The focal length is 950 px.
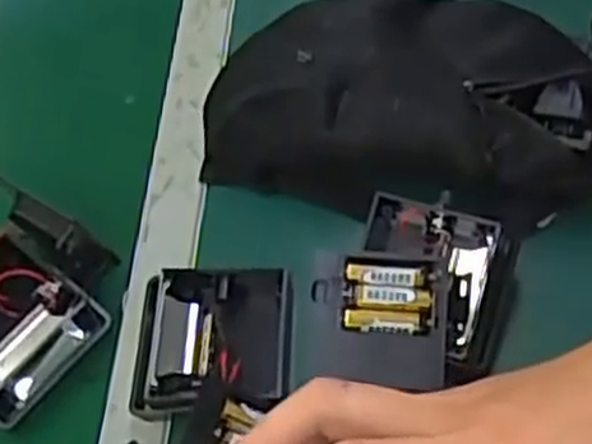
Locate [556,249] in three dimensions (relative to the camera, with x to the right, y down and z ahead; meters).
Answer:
(0.190, 0.020, 0.685)

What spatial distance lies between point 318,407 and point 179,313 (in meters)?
0.311

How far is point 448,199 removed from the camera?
0.615m

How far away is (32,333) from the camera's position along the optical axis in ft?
2.066

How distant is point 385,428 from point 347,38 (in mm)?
365

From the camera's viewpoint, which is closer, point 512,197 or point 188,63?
point 512,197

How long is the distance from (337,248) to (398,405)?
0.363m

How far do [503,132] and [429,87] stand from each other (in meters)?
0.056

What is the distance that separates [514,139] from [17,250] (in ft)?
1.091

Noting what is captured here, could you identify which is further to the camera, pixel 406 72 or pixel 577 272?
pixel 577 272

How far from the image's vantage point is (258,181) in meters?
0.678

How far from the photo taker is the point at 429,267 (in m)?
0.573

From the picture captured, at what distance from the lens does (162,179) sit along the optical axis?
0.695 metres

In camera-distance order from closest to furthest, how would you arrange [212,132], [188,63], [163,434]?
[163,434]
[212,132]
[188,63]

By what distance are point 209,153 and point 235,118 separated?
4.3cm

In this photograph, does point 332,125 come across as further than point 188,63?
No

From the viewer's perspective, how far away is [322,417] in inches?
12.10

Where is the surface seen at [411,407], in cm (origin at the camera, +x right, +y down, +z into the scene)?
(3.7, 5.9, 31.0)

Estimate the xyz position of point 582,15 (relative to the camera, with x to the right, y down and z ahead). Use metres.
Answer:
(0.225, -0.162, 0.725)

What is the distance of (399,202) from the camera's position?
1.981 ft

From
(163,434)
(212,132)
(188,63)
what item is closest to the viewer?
(163,434)

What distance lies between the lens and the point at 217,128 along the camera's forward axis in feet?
2.170

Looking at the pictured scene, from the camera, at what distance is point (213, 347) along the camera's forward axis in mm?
606
